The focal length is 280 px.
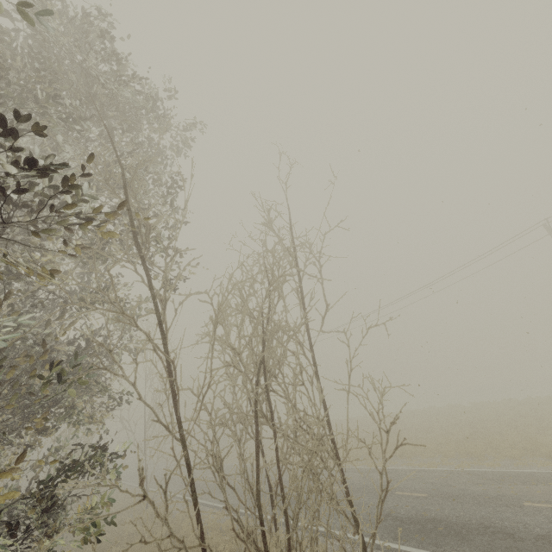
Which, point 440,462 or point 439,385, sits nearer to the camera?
point 440,462

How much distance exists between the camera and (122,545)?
14867 mm

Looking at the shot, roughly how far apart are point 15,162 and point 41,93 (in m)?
5.40

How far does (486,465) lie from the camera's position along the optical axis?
1391cm

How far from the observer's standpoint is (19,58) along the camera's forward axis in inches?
244

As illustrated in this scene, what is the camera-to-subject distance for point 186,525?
46.8 feet

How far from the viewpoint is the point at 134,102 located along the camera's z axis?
6938 millimetres

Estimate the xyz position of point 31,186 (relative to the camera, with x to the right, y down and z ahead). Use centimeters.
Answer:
(-331, -121, 373)

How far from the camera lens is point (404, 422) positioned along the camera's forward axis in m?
27.2

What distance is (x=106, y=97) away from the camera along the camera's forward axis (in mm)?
7020

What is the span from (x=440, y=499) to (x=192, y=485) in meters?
11.9

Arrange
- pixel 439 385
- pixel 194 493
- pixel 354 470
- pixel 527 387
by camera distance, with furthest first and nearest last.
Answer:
pixel 439 385 > pixel 527 387 > pixel 354 470 > pixel 194 493

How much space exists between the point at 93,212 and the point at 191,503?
24248 millimetres

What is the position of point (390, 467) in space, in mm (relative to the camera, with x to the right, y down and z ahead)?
(7175, 11994, 17328)

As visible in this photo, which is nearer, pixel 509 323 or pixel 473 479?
pixel 473 479

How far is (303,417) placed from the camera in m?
6.42

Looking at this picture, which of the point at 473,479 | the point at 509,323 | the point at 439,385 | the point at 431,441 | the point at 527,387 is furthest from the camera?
the point at 509,323

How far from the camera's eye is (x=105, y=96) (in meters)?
7.00

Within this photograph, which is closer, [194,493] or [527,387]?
[194,493]

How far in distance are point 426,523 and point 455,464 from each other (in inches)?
284

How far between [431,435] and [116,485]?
981 inches
